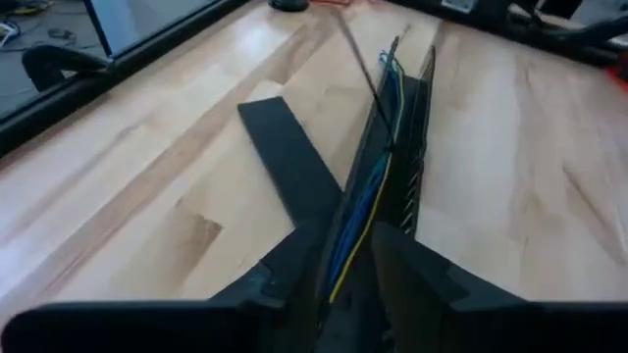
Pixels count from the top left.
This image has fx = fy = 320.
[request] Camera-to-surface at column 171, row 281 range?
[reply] About 0.227 m from the camera.
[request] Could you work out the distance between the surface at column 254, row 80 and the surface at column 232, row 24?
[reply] Best guess: 0.144 m.
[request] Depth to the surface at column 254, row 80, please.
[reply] About 0.385 m.
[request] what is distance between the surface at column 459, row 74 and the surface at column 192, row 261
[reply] Just about 0.427 m.
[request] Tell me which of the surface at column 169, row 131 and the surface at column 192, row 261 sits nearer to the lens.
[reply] The surface at column 192, row 261 is nearer the lens.
